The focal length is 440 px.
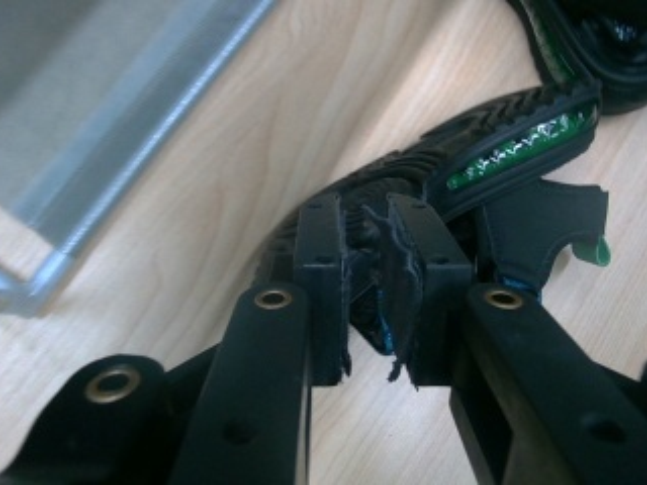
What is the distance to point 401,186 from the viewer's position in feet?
0.59

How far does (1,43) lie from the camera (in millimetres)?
241

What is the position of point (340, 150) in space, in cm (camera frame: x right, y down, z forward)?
(1.0, -5.1, 24.3)

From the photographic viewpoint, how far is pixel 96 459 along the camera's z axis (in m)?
0.05

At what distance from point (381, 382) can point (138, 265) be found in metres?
0.14

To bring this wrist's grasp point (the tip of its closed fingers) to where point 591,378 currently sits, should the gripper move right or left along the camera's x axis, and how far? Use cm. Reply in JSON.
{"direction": "right", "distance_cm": 2.9}

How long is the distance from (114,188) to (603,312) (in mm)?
271

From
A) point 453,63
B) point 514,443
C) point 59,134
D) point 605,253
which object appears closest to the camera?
point 514,443

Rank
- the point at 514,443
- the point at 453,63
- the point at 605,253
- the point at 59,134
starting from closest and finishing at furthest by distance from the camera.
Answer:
the point at 514,443 → the point at 605,253 → the point at 59,134 → the point at 453,63

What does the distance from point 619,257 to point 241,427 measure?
0.844ft

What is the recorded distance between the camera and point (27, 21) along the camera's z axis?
0.802 ft

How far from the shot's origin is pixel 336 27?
0.26m

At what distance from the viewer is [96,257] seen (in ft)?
0.74

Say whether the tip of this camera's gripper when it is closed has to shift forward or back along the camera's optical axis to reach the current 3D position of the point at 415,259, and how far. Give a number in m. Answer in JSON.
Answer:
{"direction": "back", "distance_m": 0.018}

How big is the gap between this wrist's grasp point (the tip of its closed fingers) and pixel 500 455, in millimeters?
59

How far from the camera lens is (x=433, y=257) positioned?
3.39 inches

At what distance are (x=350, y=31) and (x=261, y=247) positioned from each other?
0.14 metres

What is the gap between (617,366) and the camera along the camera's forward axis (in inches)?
9.07

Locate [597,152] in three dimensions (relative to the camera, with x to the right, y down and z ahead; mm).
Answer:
(160, -53, 251)

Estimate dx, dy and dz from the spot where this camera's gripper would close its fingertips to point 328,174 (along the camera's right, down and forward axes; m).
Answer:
(-0.004, -0.032, 0.132)

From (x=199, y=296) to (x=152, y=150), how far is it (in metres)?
0.08

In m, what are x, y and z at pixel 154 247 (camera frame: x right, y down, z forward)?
(-0.087, 0.003, 0.228)

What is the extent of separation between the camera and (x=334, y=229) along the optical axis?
3.96 inches

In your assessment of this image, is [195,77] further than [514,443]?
Yes

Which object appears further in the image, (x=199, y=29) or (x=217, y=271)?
(x=199, y=29)

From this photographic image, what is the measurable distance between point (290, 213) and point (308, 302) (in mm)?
159
